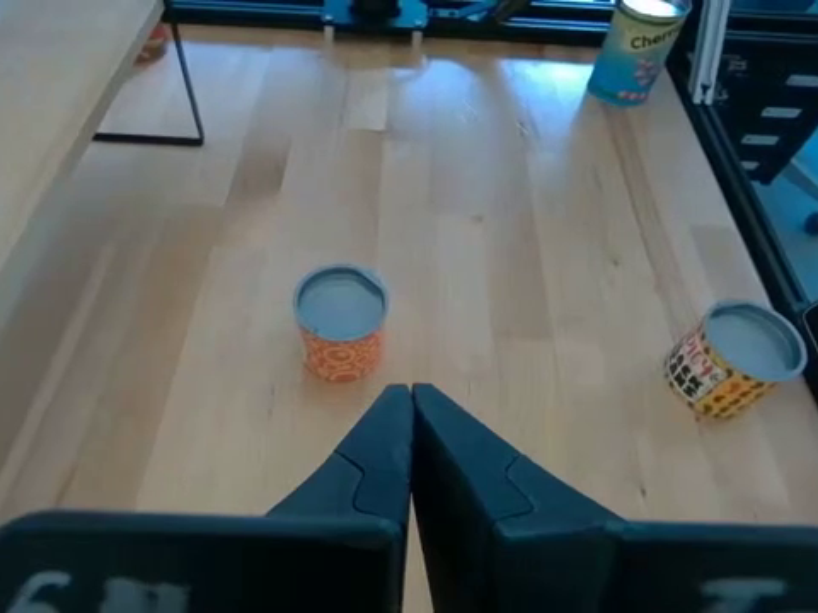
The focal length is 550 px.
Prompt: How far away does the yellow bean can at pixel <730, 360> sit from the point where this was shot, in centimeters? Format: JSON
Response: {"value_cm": 36.0}

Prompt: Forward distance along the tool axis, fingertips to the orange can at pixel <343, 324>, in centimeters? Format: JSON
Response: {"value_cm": 25.2}

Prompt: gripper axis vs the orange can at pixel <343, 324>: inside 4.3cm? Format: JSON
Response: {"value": false}

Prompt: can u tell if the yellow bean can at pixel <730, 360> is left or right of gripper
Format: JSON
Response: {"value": "right"}

